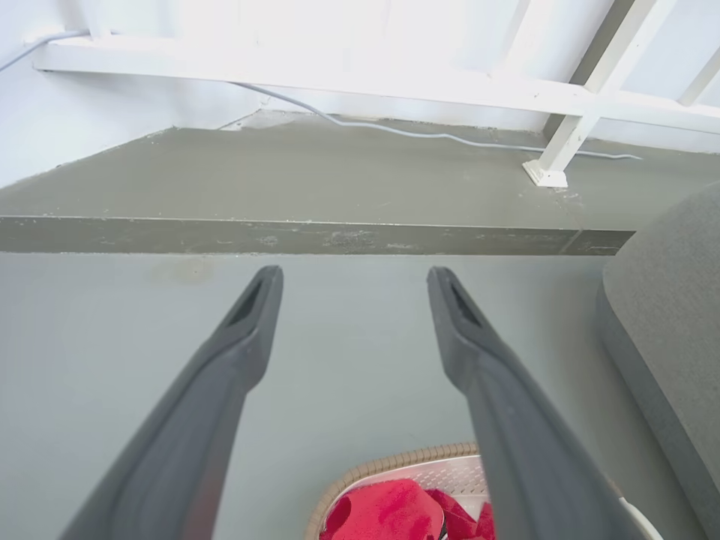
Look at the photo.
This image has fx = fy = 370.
Need to know if the spot at pixel [716, 460] is further from the camera than the spot at pixel [584, 97]. (yes/no) no
The spot at pixel [7, 122] — depth? In cm, please. 45.1
How far is the spot at pixel [100, 248] from the spot at pixel [584, 97]? In cm, please. 81.6
Let me know the depth of the spot at pixel [514, 79]. In cm, please. 58.9
Of the two, the spot at pixel [277, 373] and the spot at pixel [458, 148], which is closest to the camera? spot at pixel [277, 373]
